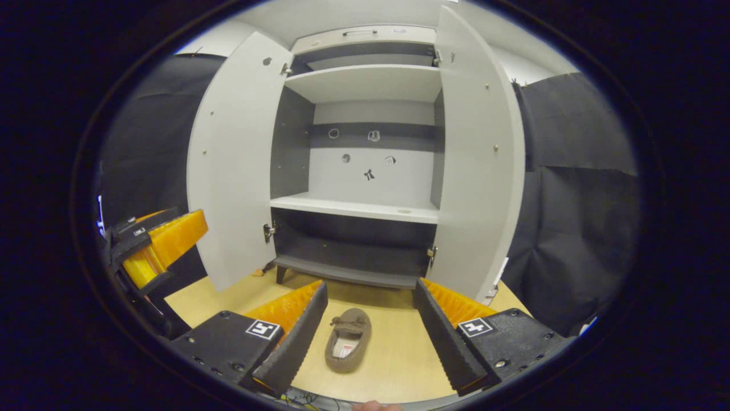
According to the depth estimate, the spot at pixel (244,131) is 12.8 inches from the camera.
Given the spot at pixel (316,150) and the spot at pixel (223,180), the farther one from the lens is the spot at pixel (316,150).
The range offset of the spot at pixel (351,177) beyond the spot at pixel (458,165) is 16.7 inches.
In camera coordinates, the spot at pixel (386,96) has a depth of 21.5 inches.
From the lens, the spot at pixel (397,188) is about 26.4 inches away.
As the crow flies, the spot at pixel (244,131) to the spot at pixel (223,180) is 5.7 inches.
